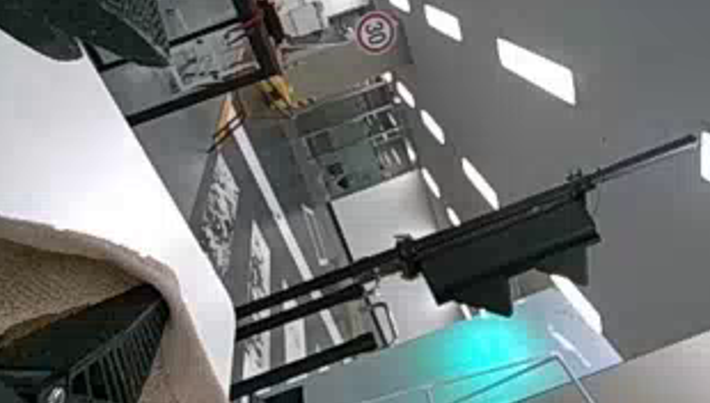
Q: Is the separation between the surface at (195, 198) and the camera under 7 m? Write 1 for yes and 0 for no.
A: 1
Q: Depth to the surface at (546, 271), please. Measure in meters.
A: About 2.064 m.
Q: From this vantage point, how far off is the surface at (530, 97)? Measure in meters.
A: About 4.538 m.
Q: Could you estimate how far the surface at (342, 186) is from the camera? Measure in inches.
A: About 363.0 in.
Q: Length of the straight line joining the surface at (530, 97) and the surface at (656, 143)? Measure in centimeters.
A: About 180.5 cm.
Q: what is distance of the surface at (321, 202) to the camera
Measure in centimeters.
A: About 930.2 cm.
